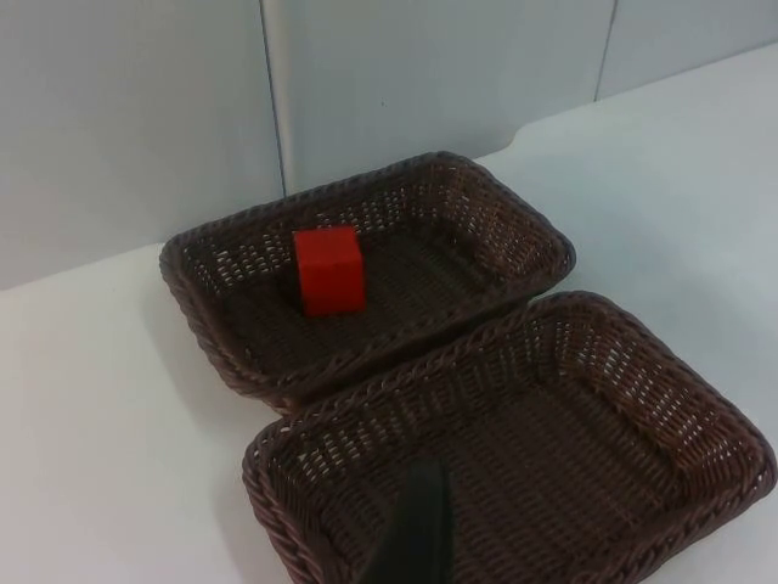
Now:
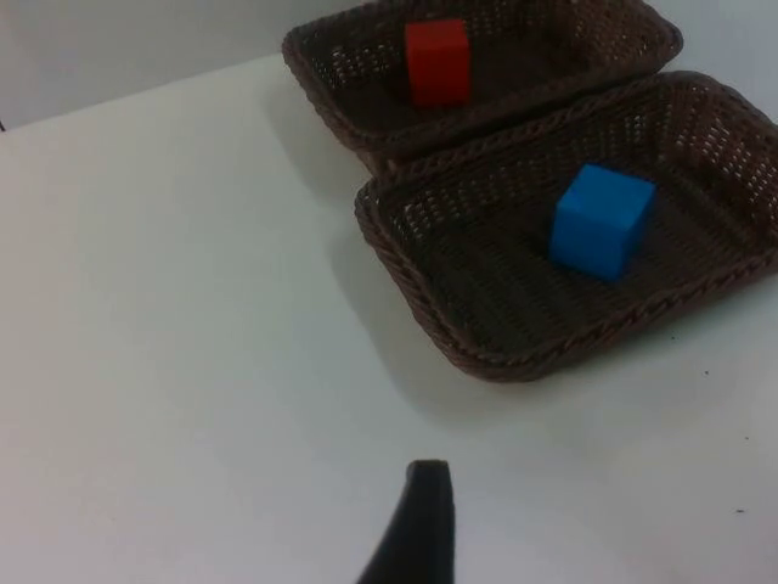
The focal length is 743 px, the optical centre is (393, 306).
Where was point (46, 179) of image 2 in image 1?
out of view
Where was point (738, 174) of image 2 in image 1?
[641, 401]
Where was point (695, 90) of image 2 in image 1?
[593, 313]
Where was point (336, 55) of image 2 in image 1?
[221, 260]
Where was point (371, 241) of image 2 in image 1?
[262, 520]
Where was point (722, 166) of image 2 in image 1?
[625, 389]
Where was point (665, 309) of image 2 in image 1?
out of view
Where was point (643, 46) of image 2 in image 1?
[536, 253]
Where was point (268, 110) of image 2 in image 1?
[146, 314]
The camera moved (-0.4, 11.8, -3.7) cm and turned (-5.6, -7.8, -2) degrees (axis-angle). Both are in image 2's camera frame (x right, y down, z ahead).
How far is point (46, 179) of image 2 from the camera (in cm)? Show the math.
Same point in image 1: out of view, so can't triangulate
Estimated depth ~ 64.1 cm
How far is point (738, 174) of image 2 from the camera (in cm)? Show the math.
Same point in image 1: (641, 401)
Lens distortion: small
Corrected for the turn = (641, 401) rotated by (5.6, 7.8, 2) degrees = (754, 342)
Shift in y = 342 - 174 = 168 px
Pixels from centre = 342 - 306 = 36 px
Depth = (focal length * move down - pixels from centre * move ahead) / shift = (743 * 11.8 - 36 * (-3.7)) / 168 = (8767.4 - (-133.2)) / 168 = 8900.6 / 168 = 53.0 cm
